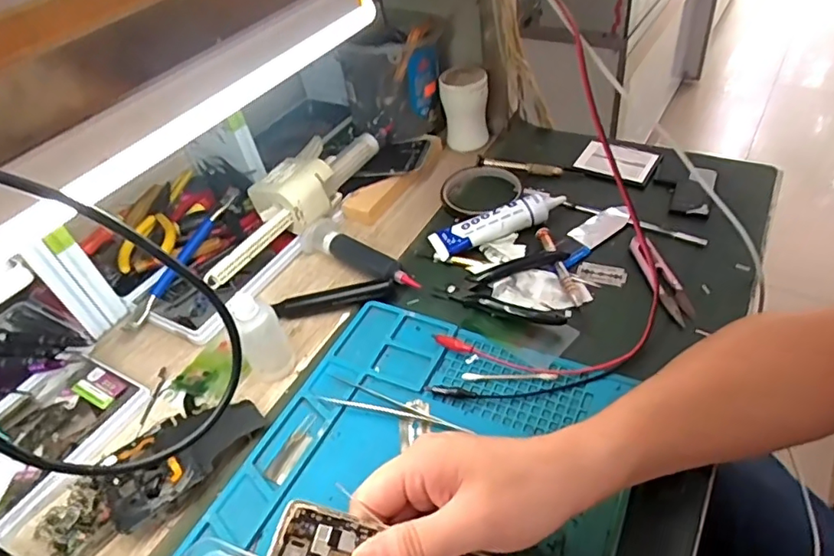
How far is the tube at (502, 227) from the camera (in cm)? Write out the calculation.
Edges: (433, 248), (565, 196)
Physical size ≈ 13.6 cm
Size in the image = √((565 - 433)² + (248 - 196)²) = 142 px
Focal length ≈ 560 px
Distance from the camera = focal length · physical size / size in the image = 560 · 13.6 / 142 = 53.6 cm
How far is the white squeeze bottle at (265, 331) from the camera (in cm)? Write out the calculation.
Edges: (239, 291), (275, 381)
Physical size ≈ 7.5 cm
Size in the image = √((275 - 239)² + (381 - 291)²) = 97 px
Distance from the camera = focal length · physical size / size in the image = 560 · 7.5 / 97 = 43.3 cm
